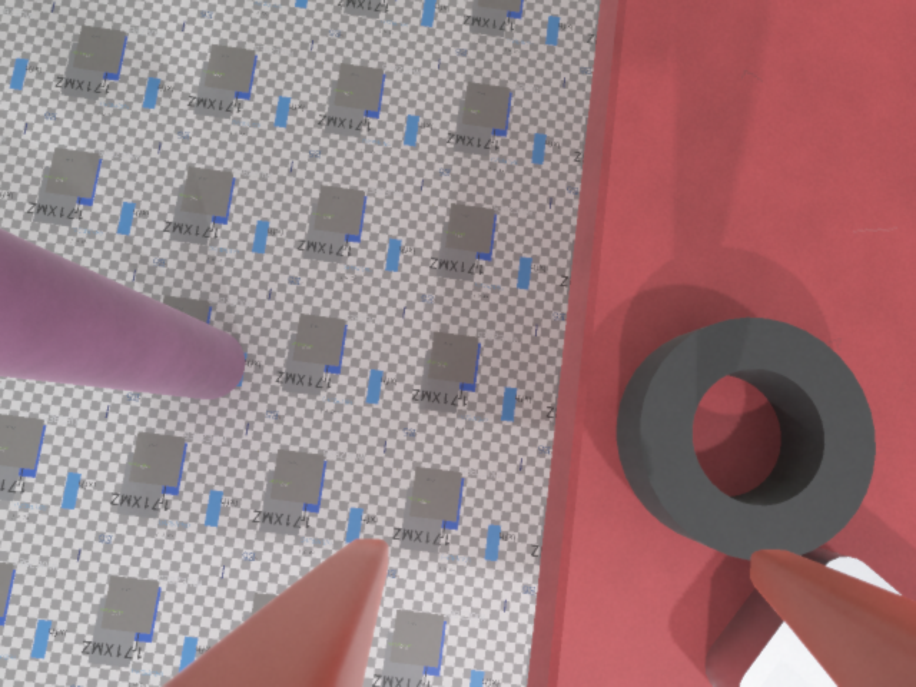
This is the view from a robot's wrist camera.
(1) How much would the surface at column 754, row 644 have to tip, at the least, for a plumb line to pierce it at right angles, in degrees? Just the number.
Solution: 90
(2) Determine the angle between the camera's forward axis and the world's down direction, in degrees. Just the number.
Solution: 8
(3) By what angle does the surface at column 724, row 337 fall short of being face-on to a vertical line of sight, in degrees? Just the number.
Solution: 0
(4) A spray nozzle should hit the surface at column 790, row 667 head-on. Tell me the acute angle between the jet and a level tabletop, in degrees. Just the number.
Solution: 90
